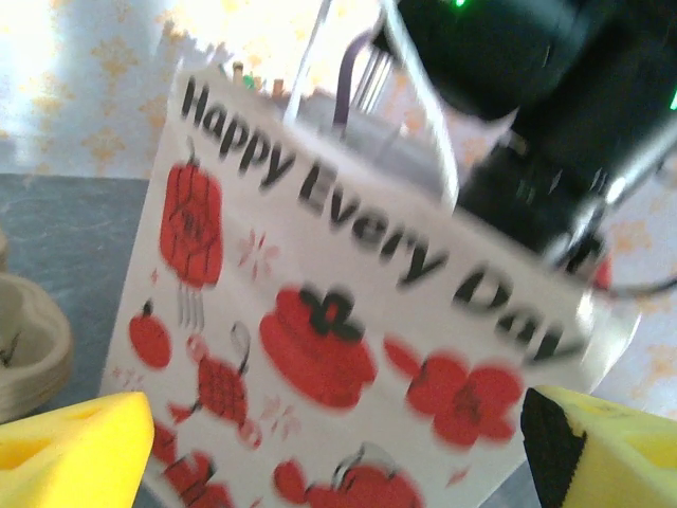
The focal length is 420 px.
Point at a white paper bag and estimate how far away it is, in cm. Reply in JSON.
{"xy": [334, 341], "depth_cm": 17.0}
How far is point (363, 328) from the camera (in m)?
0.161
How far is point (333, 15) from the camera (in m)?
0.734
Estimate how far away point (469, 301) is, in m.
0.139
